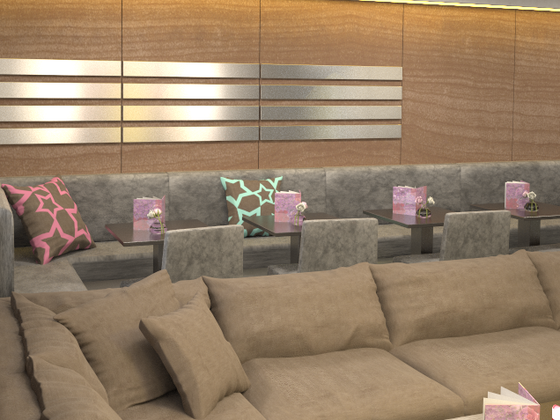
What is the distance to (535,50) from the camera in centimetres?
583

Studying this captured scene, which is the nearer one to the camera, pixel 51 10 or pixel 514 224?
pixel 51 10

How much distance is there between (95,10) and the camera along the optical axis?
456cm

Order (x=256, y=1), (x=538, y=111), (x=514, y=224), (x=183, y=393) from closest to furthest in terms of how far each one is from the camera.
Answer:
(x=183, y=393)
(x=256, y=1)
(x=514, y=224)
(x=538, y=111)

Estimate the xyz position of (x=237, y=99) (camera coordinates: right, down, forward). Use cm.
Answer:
(-28, -71, 499)

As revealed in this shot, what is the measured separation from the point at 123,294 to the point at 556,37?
14.7 feet

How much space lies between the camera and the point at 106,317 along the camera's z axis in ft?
8.29

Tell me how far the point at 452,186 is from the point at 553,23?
1567 millimetres

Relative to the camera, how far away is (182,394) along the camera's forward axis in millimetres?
2438

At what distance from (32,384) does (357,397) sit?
1.07 meters

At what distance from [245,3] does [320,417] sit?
3135mm

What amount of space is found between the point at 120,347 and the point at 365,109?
10.7 feet

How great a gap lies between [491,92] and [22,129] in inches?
131

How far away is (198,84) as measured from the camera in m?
4.86

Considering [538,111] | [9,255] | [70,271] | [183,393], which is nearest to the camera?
[183,393]

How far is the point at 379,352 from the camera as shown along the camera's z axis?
3027 millimetres

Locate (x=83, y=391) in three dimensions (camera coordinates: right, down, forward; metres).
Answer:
(-0.48, 0.44, 1.95)

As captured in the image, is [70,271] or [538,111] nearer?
[70,271]

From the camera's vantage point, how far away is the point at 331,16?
16.9 feet

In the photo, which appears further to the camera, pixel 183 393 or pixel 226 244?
pixel 226 244

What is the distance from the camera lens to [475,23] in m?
5.59

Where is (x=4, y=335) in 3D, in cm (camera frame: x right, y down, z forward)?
(-84, 38, 241)

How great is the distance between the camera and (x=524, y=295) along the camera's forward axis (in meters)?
3.33
